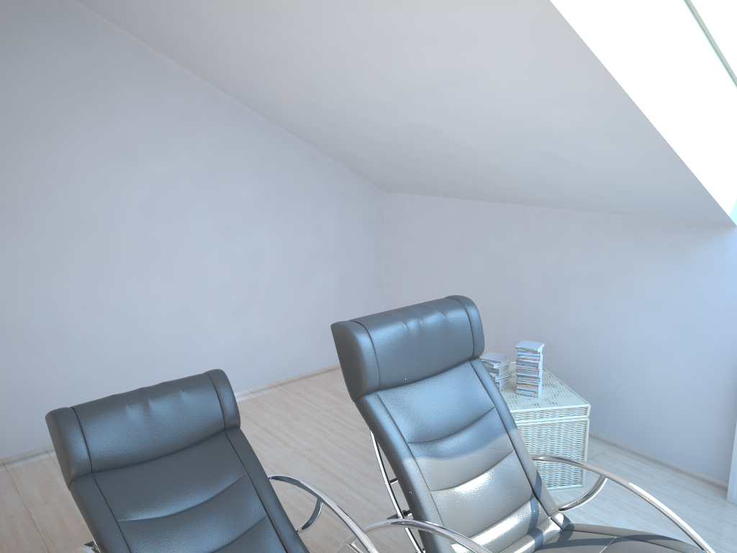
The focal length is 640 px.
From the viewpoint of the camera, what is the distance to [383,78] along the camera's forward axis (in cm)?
325

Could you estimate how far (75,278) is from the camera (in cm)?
408

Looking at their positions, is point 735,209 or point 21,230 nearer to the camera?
point 735,209

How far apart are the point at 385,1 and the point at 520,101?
0.80 meters

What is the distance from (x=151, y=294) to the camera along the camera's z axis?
4.41 metres

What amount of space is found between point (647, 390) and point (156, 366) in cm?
328

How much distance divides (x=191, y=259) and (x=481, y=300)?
2.18 meters

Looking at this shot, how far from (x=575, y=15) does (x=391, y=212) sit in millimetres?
3392

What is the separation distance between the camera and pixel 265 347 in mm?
5080

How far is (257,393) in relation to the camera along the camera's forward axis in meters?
5.05

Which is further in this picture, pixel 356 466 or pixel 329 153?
pixel 329 153

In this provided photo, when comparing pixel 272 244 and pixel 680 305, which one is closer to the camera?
pixel 680 305

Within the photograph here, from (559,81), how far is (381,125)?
151cm

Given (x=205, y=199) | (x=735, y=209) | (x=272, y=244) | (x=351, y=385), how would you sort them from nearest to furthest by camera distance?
(x=351, y=385), (x=735, y=209), (x=205, y=199), (x=272, y=244)

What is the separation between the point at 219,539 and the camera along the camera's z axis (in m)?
2.44

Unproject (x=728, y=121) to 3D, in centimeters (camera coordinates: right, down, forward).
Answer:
(176, -76, 312)

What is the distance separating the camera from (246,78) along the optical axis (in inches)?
158

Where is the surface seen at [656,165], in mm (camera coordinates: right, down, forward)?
(1379, -528, 3053)

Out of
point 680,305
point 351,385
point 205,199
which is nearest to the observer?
point 351,385

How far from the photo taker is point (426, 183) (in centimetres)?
483

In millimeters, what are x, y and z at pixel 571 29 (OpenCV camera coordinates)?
(714, -866, 2243)

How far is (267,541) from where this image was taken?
2.46 meters

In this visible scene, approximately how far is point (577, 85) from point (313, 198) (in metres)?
2.85
